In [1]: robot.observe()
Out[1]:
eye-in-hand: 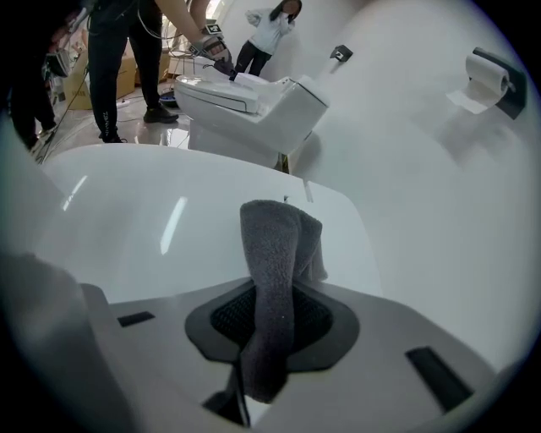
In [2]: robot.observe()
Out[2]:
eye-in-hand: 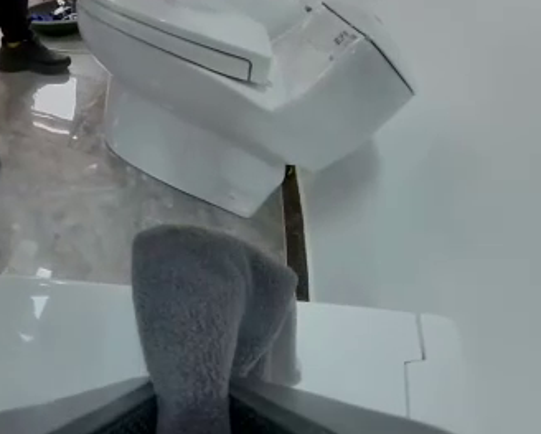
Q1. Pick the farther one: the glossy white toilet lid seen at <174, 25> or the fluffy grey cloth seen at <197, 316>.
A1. glossy white toilet lid

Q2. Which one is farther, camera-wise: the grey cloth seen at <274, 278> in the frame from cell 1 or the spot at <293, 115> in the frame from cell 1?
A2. spot at <293, 115> in the frame from cell 1

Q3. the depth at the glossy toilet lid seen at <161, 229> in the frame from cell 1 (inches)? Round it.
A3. 4

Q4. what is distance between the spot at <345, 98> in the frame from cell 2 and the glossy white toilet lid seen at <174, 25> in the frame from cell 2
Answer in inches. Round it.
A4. 14

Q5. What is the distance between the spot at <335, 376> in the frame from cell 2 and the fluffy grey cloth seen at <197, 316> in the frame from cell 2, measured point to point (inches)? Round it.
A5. 5

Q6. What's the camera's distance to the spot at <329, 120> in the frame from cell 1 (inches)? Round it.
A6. 24

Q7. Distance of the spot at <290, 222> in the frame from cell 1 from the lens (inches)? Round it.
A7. 4

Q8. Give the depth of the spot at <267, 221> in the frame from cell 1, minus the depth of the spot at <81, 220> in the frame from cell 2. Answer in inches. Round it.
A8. -16

